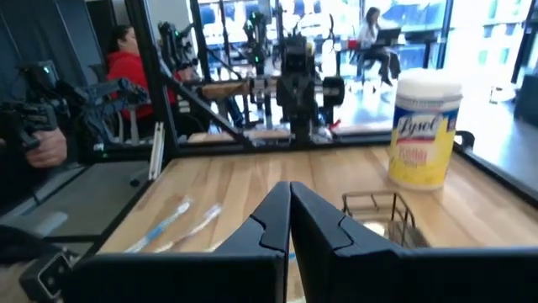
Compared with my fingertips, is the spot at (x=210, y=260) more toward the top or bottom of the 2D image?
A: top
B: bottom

B

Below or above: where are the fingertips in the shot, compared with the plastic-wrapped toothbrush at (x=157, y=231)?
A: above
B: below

A

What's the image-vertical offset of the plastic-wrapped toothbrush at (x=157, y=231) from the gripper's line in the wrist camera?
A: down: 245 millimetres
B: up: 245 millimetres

A

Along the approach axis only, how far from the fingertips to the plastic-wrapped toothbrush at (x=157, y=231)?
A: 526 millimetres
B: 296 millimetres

B

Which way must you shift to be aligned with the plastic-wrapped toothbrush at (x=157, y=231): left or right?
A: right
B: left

B

